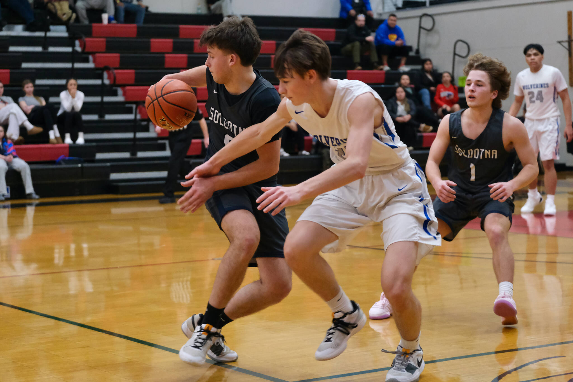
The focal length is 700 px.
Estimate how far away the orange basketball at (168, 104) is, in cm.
349.8
